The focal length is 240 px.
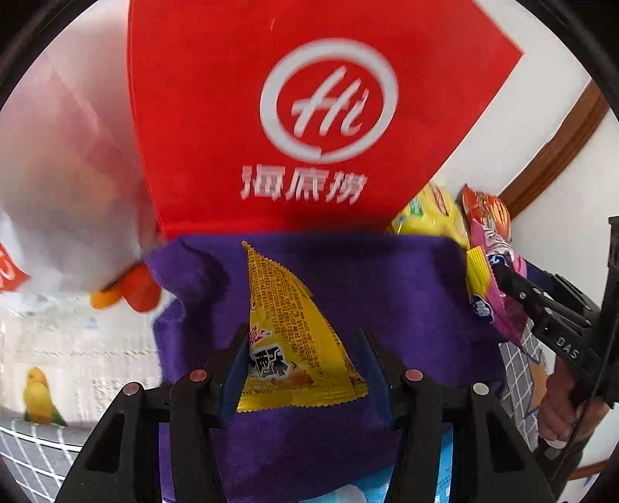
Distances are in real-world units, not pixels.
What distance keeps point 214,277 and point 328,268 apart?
0.108 metres

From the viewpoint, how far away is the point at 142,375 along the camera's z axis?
0.473 ft

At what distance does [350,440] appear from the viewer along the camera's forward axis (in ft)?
0.508

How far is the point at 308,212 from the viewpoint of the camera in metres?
0.193

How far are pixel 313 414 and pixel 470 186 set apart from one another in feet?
1.615

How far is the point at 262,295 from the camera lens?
11.6 centimetres

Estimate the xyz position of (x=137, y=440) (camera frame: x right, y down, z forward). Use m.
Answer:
(-0.048, 0.049, 0.042)

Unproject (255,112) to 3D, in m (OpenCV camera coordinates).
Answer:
(-0.027, -0.085, 0.107)

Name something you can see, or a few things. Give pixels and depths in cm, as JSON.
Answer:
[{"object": "purple felt bin", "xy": [406, 293], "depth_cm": 24.6}, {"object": "yellow snack packet", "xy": [298, 341], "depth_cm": 10.2}]

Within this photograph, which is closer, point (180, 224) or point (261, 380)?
point (261, 380)

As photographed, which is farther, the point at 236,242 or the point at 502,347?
the point at 502,347

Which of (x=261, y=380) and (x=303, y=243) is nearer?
(x=261, y=380)

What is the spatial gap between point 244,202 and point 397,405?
15.8 cm

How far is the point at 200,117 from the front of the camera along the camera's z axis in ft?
0.325

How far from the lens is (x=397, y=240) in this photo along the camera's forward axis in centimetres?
24.8

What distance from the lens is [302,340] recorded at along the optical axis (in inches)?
4.04

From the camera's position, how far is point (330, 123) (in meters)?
0.123

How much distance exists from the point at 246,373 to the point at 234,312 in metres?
0.098
